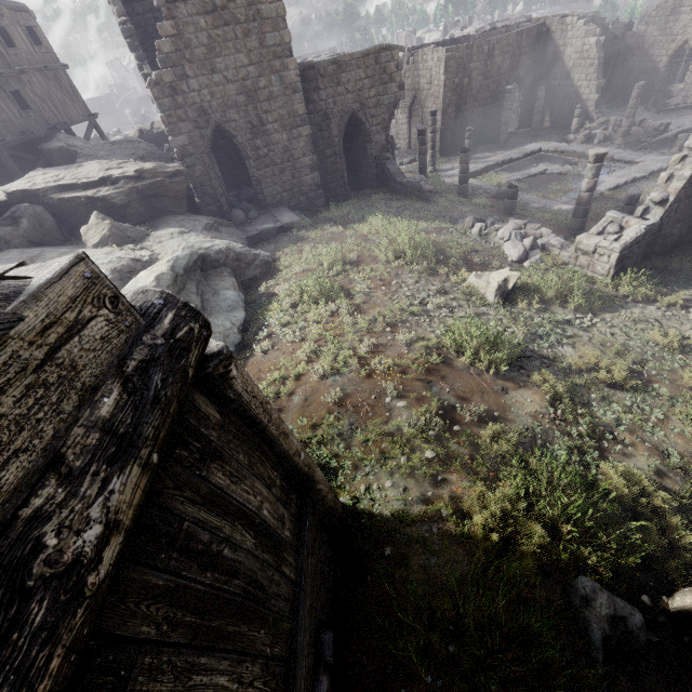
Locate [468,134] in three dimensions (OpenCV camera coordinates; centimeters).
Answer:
(907, -1563, 2558)

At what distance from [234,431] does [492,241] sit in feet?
44.3

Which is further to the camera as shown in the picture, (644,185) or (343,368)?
(644,185)

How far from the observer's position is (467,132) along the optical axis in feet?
83.8

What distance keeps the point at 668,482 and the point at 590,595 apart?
2.90 meters

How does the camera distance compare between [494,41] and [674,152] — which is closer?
[674,152]

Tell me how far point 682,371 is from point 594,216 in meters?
11.3

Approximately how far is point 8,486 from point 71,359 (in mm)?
475

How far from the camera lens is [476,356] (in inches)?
283

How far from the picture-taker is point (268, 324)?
9.55 meters

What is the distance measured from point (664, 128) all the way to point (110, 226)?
110ft

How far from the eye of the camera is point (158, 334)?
1.75 meters

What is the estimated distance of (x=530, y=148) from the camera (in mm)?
25422

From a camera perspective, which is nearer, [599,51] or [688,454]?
[688,454]

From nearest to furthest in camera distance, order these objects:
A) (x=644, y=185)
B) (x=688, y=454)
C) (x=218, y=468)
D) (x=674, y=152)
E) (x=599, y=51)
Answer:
(x=218, y=468)
(x=688, y=454)
(x=644, y=185)
(x=674, y=152)
(x=599, y=51)

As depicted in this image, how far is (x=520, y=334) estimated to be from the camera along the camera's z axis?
27.1 ft

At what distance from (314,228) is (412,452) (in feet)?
40.8

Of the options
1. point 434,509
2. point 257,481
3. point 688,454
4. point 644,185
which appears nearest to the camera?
point 257,481

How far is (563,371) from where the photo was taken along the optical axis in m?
7.43

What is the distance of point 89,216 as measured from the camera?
1365 cm

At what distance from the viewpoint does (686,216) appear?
38.6 ft

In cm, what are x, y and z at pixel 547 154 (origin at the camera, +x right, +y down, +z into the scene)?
(1466, -1395, 2516)

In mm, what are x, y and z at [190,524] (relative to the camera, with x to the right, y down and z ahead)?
(-787, 908, 1755)
